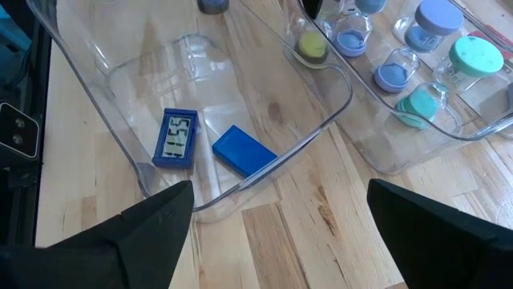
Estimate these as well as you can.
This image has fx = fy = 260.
- distance from the small blue clock at (173,155) to the blue block at (237,149): 63 mm
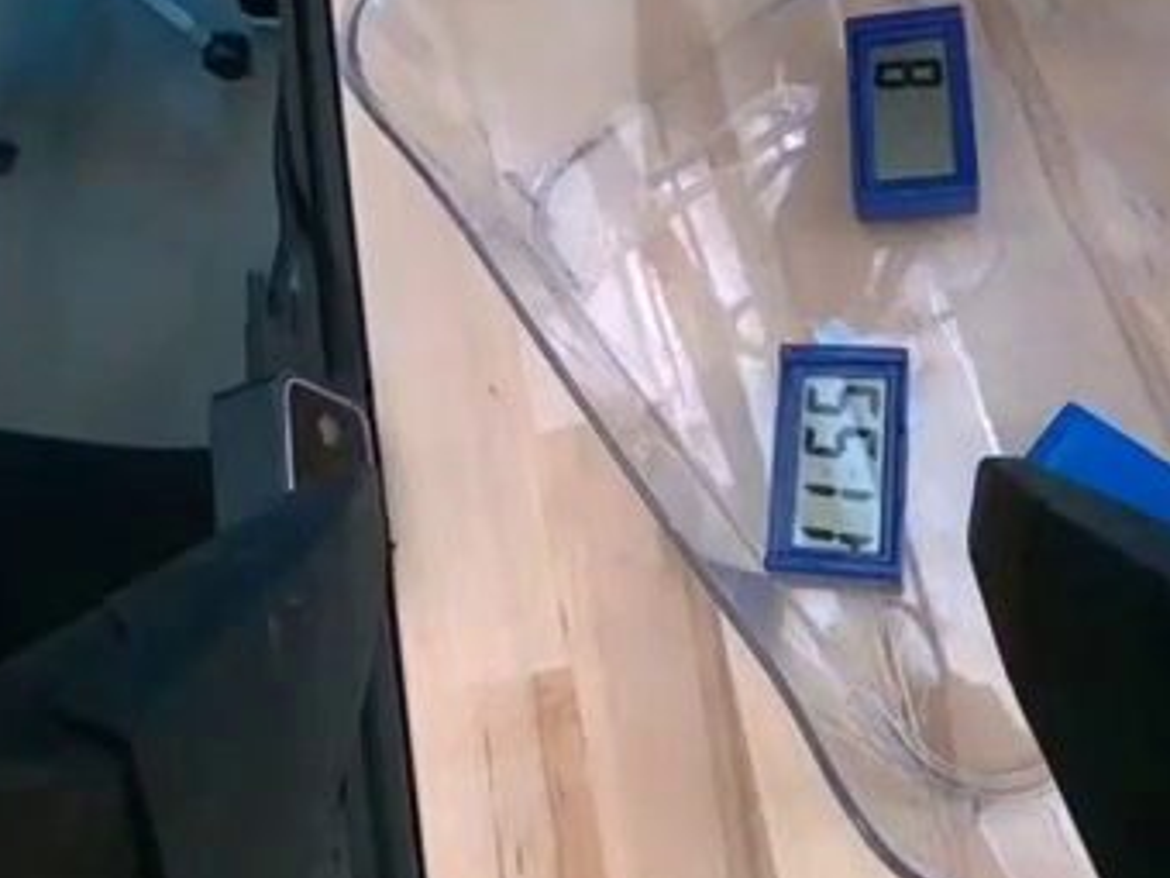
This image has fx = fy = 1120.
- distance from the small blue clock at (910,118) to the small blue block at (1096,452): 108 mm
